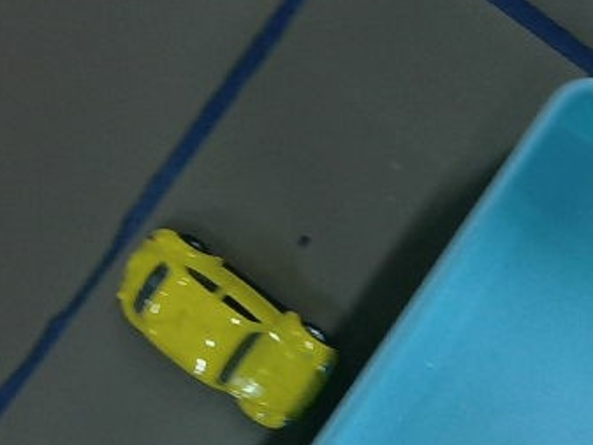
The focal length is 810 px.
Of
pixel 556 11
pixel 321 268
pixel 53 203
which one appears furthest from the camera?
pixel 53 203

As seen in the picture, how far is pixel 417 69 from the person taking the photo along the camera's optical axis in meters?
0.38

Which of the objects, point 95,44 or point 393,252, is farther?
point 95,44

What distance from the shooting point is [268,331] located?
0.37m

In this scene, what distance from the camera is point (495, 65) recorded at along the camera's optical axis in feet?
1.22

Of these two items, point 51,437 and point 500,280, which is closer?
point 500,280

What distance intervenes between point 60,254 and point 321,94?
0.517ft

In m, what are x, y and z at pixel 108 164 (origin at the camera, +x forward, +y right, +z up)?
(0.418, -0.095, 0.030)

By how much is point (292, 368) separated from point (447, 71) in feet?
0.51

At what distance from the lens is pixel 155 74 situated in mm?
409

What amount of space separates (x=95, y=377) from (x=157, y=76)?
0.508ft

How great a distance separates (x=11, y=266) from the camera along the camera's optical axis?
1.421 ft

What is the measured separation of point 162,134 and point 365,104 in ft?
0.34

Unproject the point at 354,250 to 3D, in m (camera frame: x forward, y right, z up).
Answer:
(0.392, 0.028, -0.013)

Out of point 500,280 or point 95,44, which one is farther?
point 95,44

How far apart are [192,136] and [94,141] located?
0.174ft

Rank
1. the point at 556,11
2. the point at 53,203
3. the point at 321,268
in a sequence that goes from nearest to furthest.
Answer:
the point at 556,11 → the point at 321,268 → the point at 53,203

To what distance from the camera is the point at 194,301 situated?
37.1 centimetres

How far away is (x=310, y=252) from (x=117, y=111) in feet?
0.40

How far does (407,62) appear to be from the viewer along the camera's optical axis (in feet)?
1.25

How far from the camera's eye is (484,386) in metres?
0.38

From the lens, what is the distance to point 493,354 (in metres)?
0.38

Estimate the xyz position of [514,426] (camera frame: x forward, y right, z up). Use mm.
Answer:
(377, 100, -93)
